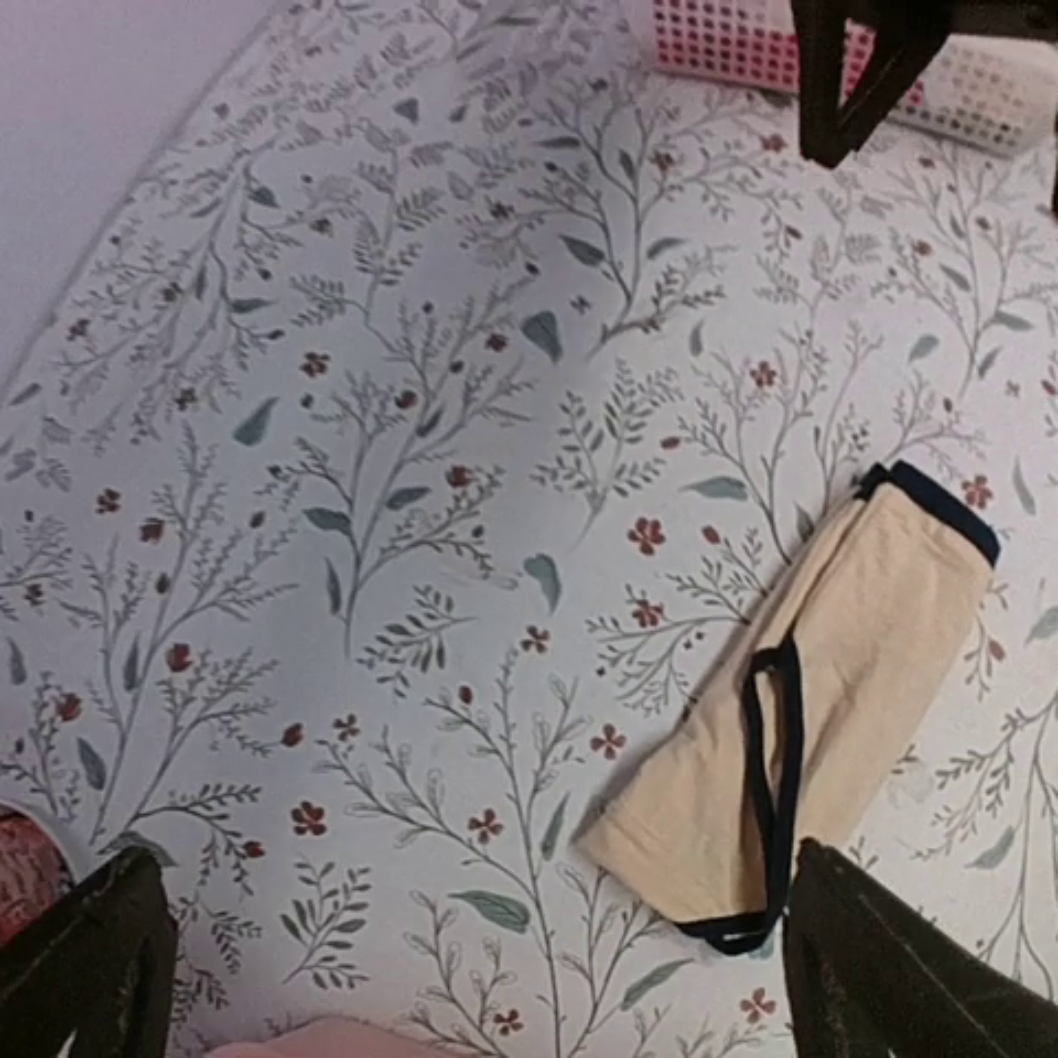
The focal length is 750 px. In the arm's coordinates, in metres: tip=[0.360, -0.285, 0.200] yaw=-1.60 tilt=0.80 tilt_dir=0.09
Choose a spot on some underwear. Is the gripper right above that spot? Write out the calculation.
Underwear: at (834, 691)
Going straight down, the gripper lands at: (547, 819)
Gap right in the picture ≈ 0.120 m
Gap up in the picture ≈ 0.045 m
Picture right, in the arm's axes = (cos(yaw), sin(yaw)) = (cos(-1.60), sin(-1.60)) = (-0.029, -1.000)
Picture up, in the arm's axes = (-sin(yaw), cos(yaw)) = (1.000, -0.029)
Move = gap right · picture right + gap up · picture up = 0.120 · (-0.029, -1.000) + 0.045 · (1.000, -0.029) = (0.042, -0.121) m
Target = tip + move = (0.360, -0.285) + (0.042, -0.121) = (0.402, -0.406) m
Distance to move = √(0.042² + (-0.121)²) = 0.128 m
Lined up (within 0.02 m)? 0.128 ≥ 0.02, so no
